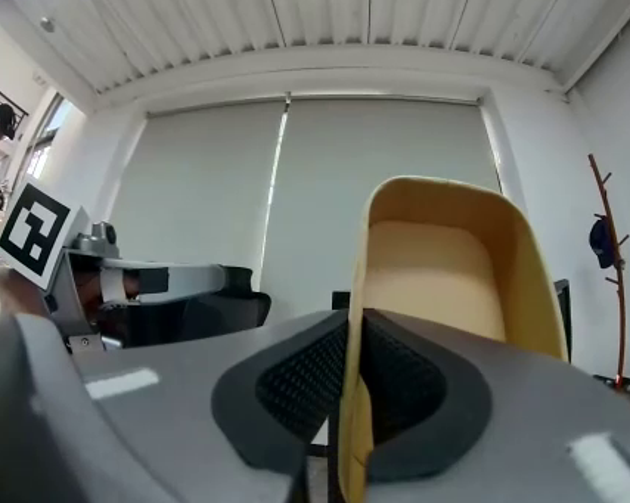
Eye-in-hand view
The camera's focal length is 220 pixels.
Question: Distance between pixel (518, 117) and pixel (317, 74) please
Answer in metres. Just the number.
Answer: 1.64

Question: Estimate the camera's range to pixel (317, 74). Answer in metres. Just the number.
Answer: 1.41

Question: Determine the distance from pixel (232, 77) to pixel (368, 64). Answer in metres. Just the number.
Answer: 1.15

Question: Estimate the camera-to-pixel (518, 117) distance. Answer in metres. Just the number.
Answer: 1.03

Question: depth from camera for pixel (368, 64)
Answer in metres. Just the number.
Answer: 1.29

